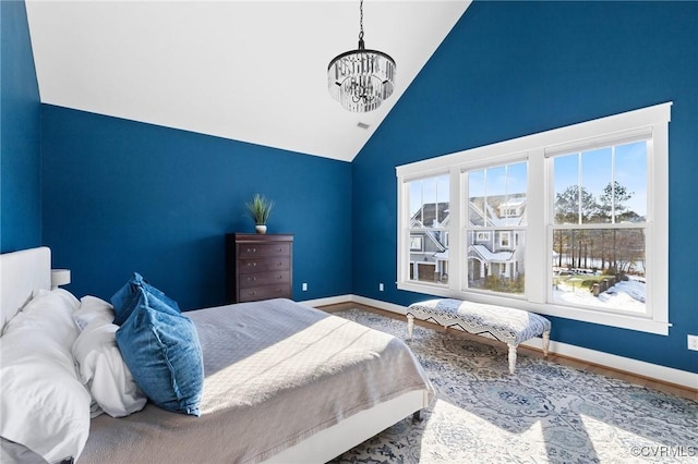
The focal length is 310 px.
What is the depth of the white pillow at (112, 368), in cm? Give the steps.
Edge pixels: (88, 323), (125, 416)
True size ≈ 36.1 cm
Size in the image = √((125 - 88)² + (416 - 323)²) = 100 px
Depth = focal length × true size / size in the image = 310 × 36.1 / 100 = 111.9 cm
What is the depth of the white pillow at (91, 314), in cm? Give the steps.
Edge pixels: (74, 315), (113, 315)
True size ≈ 22.2 cm
Size in the image = 113 - 74 = 39 px
Depth = focal length × true size / size in the image = 310 × 22.2 / 39 = 176.5 cm
